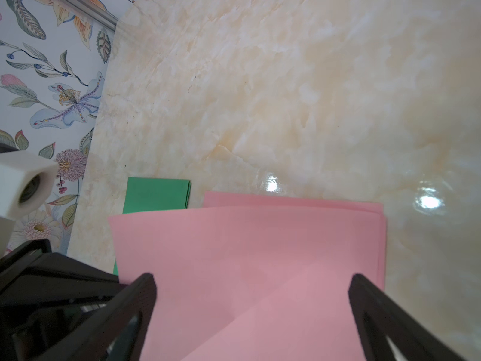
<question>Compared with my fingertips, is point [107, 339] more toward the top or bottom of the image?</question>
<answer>bottom</answer>
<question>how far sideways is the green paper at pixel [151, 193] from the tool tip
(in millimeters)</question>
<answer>168 to the left</answer>
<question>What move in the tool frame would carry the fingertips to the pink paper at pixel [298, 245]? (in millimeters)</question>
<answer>36 to the right, 35 down, 62 forward</answer>
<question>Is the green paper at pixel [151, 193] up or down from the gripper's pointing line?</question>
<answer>down</answer>
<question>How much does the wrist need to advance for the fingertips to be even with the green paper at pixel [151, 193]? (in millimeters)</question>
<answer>219</answer>
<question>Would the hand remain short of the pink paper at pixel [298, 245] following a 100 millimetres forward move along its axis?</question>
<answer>no</answer>
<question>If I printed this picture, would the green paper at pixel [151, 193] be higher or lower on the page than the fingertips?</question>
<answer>higher</answer>
